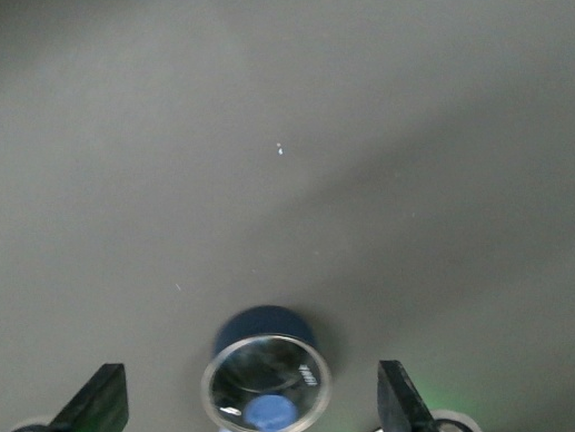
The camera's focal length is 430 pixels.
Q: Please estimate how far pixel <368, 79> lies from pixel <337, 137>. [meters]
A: 0.081
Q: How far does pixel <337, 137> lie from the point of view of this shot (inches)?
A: 22.4
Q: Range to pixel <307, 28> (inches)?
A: 20.6
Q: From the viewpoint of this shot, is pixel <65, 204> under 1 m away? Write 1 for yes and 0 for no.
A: 1
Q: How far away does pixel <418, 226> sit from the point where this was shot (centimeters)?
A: 62.0
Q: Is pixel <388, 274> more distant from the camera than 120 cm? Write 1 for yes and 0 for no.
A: 0
